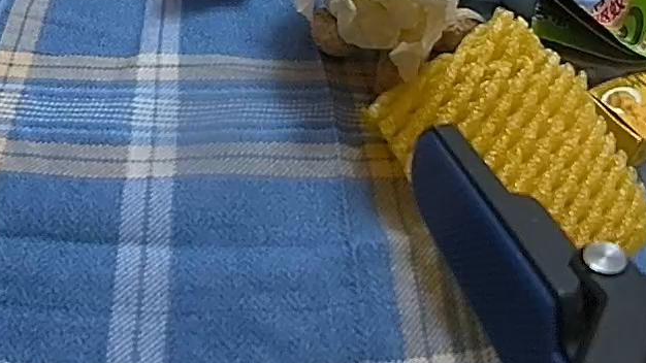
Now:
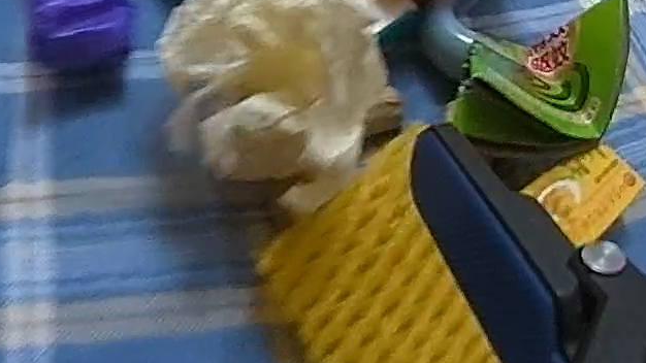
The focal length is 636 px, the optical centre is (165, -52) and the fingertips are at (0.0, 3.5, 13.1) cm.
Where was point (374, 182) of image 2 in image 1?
[466, 51]
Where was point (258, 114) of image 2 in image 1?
out of view
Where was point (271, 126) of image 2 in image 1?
out of view
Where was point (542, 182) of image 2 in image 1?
[605, 85]
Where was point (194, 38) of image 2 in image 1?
out of view
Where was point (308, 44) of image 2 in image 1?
out of view
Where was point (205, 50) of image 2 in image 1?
out of view
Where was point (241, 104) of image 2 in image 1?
out of view
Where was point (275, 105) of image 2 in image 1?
out of view
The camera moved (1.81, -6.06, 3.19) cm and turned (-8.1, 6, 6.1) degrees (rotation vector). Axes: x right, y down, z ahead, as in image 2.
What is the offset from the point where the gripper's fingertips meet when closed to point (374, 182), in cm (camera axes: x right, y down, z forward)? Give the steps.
Match in image 1: (466, 51)
Lens distortion: significant, but it mostly cancels in the depth
Without the rotation = (466, 51) rotated by (8.1, -6, -6.1) degrees = (390, -69)
Shift in y = -69 − 182 = -251 px
Pixels from centre = -69 − (-52) = -17 px
Depth = (focal length × move down − pixels from centre × move ahead) / shift = (636 × (-6.06) − (-17) × 3.19) / (-251) = (-3854.16 − (-54.23)) / (-251) = -3799.93 / (-251) = 15.1 cm
Right of the camera ≈ 5.4 cm
Down from the camera ≈ 6.1 cm
From the fingertips = (right, down, depth) − fingertips = (5.4, 6.1, 15.1) − (0.0, 3.5, 13.1) = (5.4, 2.6, 2.0) cm
Would the fingertips close on that exact spot? no
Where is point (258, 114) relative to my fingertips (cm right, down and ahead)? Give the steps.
Match in image 1: out of view, so can't triangulate
Depth by eye ≈ 13.9 cm
Right of the camera ≈ 2.1 cm
Down from the camera ≈ 3.8 cm
From the fingertips = (right, down, depth) − fingertips = (2.1, 3.8, 13.9) − (0.0, 3.5, 13.1) = (2.1, 0.3, 0.8) cm
Would the fingertips close on that exact spot? maybe
